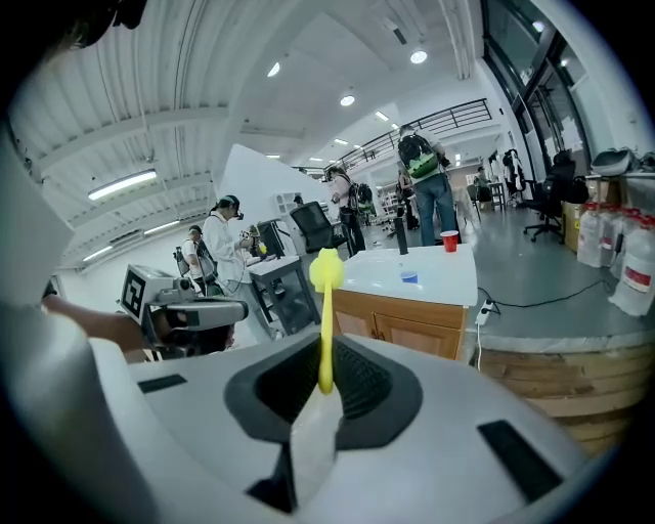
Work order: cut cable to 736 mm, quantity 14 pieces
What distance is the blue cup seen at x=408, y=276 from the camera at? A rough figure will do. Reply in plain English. Around 0.5 meters.
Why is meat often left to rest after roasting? Resting lets the juices settle so that less of them run out when the meat is cut.
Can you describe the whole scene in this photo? A wide, fisheye view shows a bright indoor workspace with a high white ceiling and several people standing around, some wearing backpacks. In the foreground is a pale gripper with a yellow item, and beyond it is a white-topped wooden cabinet with cups on it. Office chairs are in the background, and large bottles with red caps stand on the right.
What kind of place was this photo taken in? A large indoor workshop or lab
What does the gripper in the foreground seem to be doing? Holding up a yellow object
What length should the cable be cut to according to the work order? The cable should be cut to 736 mm.
